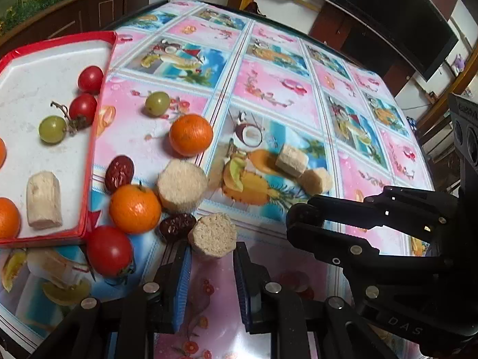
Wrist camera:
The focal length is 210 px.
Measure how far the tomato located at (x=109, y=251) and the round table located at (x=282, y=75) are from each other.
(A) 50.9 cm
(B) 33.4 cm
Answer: (B)
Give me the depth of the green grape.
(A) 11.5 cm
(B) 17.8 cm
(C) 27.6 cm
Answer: (B)
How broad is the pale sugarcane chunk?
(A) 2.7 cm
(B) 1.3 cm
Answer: (A)
